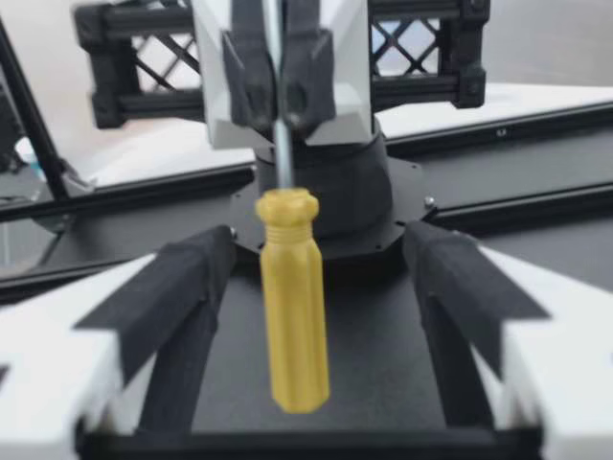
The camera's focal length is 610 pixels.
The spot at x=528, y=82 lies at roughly 816 mm from the camera.
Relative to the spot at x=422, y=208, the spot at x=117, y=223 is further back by 121 mm.
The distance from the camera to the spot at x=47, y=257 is 662 mm.
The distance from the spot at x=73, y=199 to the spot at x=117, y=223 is 82 mm.
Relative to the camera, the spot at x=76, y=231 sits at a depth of 698 mm.
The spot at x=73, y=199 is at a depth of 738 mm.
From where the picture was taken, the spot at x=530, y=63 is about 800 mm away.
